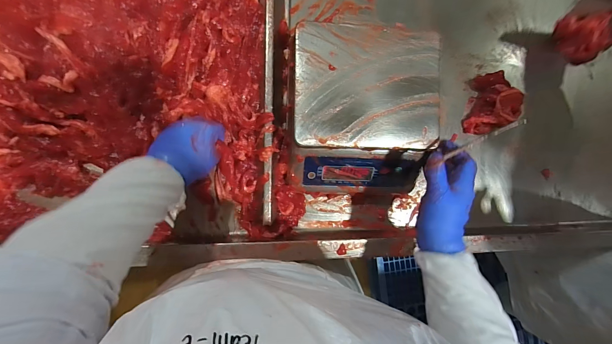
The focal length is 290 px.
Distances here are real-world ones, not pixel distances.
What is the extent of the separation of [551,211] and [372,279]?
725mm

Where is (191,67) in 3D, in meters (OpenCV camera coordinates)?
(-0.191, -0.176, 0.478)

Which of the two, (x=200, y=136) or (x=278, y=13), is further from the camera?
(x=278, y=13)

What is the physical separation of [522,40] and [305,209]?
585 millimetres

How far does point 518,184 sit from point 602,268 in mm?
245

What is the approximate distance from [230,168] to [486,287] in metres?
0.422

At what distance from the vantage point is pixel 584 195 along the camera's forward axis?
600 millimetres

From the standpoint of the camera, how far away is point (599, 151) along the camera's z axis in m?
0.595

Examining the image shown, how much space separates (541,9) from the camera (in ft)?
1.926

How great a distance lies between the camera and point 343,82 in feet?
1.401

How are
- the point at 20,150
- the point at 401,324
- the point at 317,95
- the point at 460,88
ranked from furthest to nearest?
1. the point at 460,88
2. the point at 20,150
3. the point at 317,95
4. the point at 401,324

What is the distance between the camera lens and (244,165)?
1.674ft

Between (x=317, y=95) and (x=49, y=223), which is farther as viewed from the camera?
(x=317, y=95)

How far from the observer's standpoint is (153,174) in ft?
1.217

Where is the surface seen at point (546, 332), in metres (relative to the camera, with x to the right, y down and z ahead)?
(0.688, 0.459, 0.817)

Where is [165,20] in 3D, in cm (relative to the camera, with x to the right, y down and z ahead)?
(-22.6, -24.3, 45.8)

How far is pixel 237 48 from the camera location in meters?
0.505

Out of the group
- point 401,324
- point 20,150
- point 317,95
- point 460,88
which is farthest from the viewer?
point 460,88

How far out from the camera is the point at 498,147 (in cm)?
57.9

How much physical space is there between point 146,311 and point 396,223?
46.0cm

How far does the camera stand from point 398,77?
437 millimetres

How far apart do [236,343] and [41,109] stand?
51.5cm

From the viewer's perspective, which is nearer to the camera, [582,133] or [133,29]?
[133,29]
